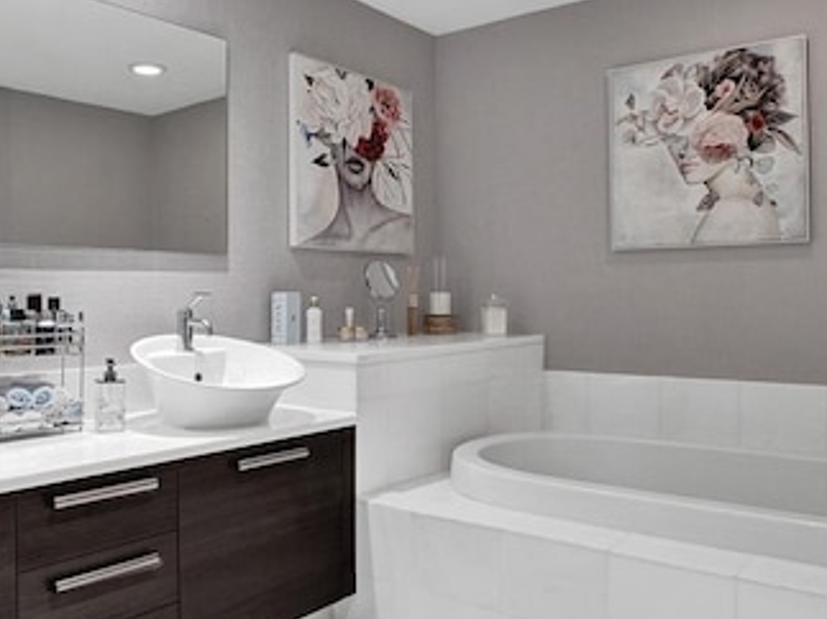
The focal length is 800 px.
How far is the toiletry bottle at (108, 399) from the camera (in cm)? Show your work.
Opposite edges: (111, 357), (109, 431)
True span ~ 21.0 cm
Span in the image = sqrt((111 - 109)**2 + (431 - 357)**2) = 74 px
Depth = focal length * true span / span in the image = 800 * 21.0 / 74 = 227.0 cm
